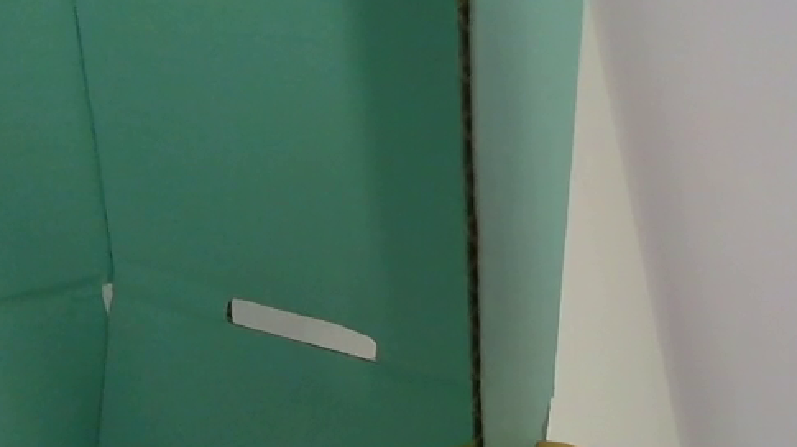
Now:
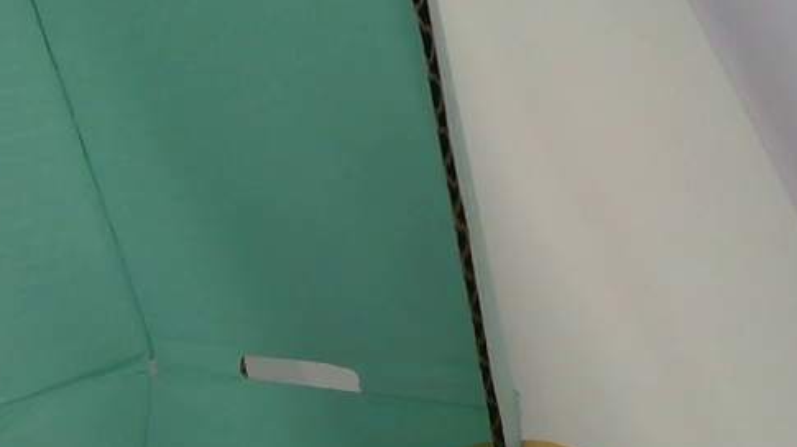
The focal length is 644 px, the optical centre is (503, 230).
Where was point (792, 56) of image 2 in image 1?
[670, 103]
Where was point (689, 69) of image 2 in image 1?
[582, 91]
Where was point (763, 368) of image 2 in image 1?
[589, 392]
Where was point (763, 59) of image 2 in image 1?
[644, 97]
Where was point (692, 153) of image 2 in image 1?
[571, 176]
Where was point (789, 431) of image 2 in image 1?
out of view
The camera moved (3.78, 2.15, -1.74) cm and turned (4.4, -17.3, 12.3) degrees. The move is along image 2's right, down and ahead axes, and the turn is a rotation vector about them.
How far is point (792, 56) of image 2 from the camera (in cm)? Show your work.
In image 1: (670, 103)
Lens distortion: small
Without the rotation = (670, 103) rotated by (-4.4, 17.3, -12.3) degrees = (865, 82)
Shift in x = 865 − 792 = 73 px
Pixels from centre = 865 − 503 = 362 px
Depth = (focal length × move right − pixels from centre × move ahead) / shift = (644 × 3.78 − 362 × (-1.74)) / 73 = (2434.32 − (-629.88)) / 73 = 3064.2 / 73 = 42.0 cm
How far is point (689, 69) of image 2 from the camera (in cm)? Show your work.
In image 1: (582, 91)
Lens distortion: small
Without the rotation = (582, 91) rotated by (-4.4, 17.3, -12.3) degrees = (760, 97)
Shift in x = 760 − 689 = 71 px
Pixels from centre = 760 − 503 = 257 px
Depth = (focal length × move right − pixels from centre × move ahead) / shift = (644 × 3.78 − 257 × (-1.74)) / 71 = (2434.32 − (-447.18)) / 71 = 2881.5 / 71 = 40.6 cm
